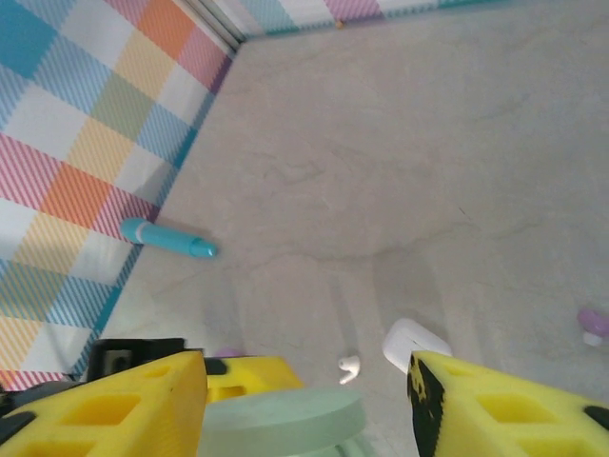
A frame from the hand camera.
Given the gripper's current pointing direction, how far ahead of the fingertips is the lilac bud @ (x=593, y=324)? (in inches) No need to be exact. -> 6 in ahead.
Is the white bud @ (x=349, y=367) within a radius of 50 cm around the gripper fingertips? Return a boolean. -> true
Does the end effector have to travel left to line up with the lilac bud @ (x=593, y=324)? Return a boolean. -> false
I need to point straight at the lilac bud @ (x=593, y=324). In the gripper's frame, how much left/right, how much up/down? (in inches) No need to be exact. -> You'd move 9 in right and 5 in down.
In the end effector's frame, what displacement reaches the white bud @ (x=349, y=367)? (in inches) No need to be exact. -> It's 2 in right, 8 in down and 8 in forward in the gripper's frame.
